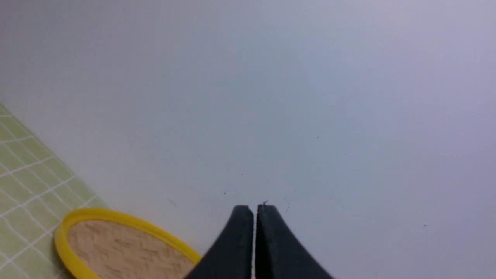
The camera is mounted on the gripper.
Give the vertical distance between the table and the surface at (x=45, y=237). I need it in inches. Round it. 0 inches
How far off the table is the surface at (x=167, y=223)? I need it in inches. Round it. 2 inches
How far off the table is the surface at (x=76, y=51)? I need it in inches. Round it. 6 inches
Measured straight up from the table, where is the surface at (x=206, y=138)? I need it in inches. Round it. 8 inches
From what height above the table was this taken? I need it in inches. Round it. 12 inches
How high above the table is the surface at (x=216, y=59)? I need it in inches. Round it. 13 inches
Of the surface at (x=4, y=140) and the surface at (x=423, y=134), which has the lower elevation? the surface at (x=4, y=140)
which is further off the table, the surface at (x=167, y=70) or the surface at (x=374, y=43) the surface at (x=374, y=43)
